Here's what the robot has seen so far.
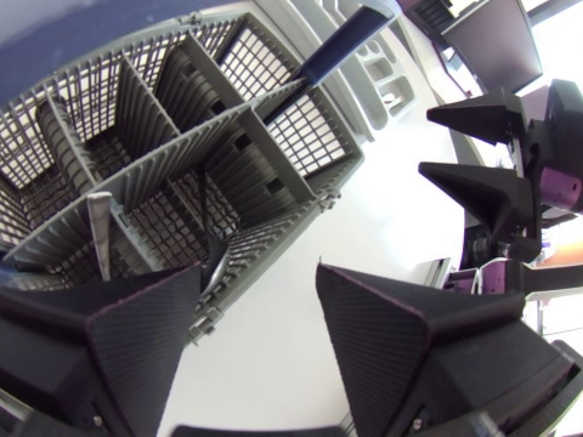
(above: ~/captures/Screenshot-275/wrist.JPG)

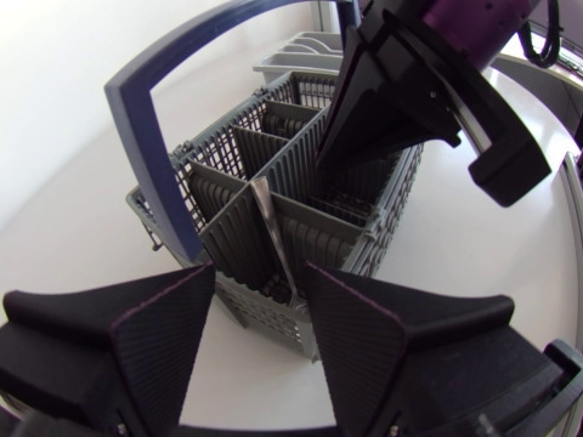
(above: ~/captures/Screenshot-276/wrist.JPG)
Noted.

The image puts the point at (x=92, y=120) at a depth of 47.4 centimeters.
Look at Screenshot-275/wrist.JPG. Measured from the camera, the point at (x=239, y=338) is 23.6 centimeters away.
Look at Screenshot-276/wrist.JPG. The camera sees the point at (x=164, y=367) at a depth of 6.6 centimeters.
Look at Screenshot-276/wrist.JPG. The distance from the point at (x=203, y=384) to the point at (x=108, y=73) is 63.8 centimeters.
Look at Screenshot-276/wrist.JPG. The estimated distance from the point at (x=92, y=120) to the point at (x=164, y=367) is 63.3 centimeters.
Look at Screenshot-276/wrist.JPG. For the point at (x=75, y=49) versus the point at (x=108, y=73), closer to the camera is the point at (x=75, y=49).
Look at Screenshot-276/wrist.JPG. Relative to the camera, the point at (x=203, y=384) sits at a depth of 18.9 centimeters.
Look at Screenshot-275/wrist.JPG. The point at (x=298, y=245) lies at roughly 29.5 centimeters from the camera.
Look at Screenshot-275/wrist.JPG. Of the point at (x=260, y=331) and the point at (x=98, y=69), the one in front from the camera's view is the point at (x=98, y=69).
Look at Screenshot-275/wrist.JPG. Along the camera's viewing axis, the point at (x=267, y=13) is 35.1 centimeters out.
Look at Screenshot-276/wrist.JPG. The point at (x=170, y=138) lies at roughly 42.9 centimeters from the camera.
